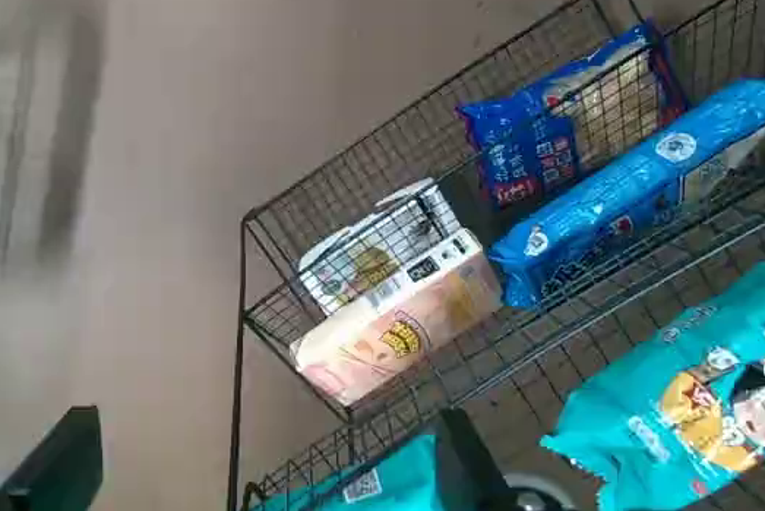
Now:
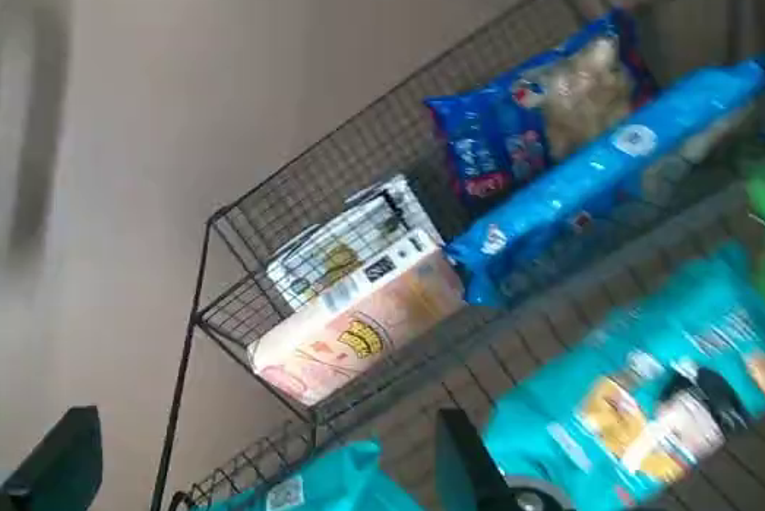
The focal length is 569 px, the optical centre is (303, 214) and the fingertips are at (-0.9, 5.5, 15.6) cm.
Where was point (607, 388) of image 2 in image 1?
[686, 383]
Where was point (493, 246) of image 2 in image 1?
[535, 249]
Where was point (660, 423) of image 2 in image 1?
[735, 417]
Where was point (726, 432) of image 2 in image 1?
out of view
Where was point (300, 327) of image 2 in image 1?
[344, 326]
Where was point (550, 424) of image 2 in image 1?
[630, 418]
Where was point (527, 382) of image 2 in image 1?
[598, 379]
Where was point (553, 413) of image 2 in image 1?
[632, 407]
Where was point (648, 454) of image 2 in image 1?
[723, 446]
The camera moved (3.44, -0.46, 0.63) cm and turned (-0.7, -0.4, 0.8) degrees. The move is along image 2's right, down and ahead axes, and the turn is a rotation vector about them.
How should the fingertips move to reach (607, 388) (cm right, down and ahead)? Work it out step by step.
Same point in image 1: (686, 383)
Lens distortion: small
Corrected for the turn = (686, 383) rotated by (0.7, 0.4, -0.8) degrees = (693, 371)
Disparity in x = 693 - 607 = 86 px
Pixels from centre = 693 - 303 = 390 px
Depth = (focal length × move right - pixels from centre × move ahead) / disparity = (569 × 3.44 - 390 × 0.63) / 86 = (1957.36 - 245.7) / 86 = 1711.66 / 86 = 19.9 cm
Right of the camera ≈ 10.8 cm
Down from the camera ≈ 6.2 cm
From the fingertips = (right, down, depth) - fingertips = (10.8, 6.2, 19.9) - (-0.9, 5.5, 15.6) = (11.7, 0.7, 4.3) cm
Is that point where the fingertips would close? no
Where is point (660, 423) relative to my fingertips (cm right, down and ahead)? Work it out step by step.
Same point in image 1: (735, 417)
Lens distortion: small
Corrected for the turn = (735, 417) rotated by (0.7, 0.4, -0.8) degrees = (742, 404)
Disparity in x = 742 - 660 = 82 px
Pixels from centre = 742 - 303 = 439 px
Depth = (focal length × move right - pixels from centre × move ahead) / disparity = (569 × 3.44 - 439 × 0.63) / 82 = (1957.36 - 276.57) / 82 = 1680.79 / 82 = 20.5 cm
Right of the camera ≈ 13.0 cm
Down from the camera ≈ 7.6 cm
From the fingertips = (right, down, depth) - fingertips = (13.0, 7.6, 20.5) - (-0.9, 5.5, 15.6) = (13.9, 2.1, 4.9) cm
Is that point where the fingertips would close? no
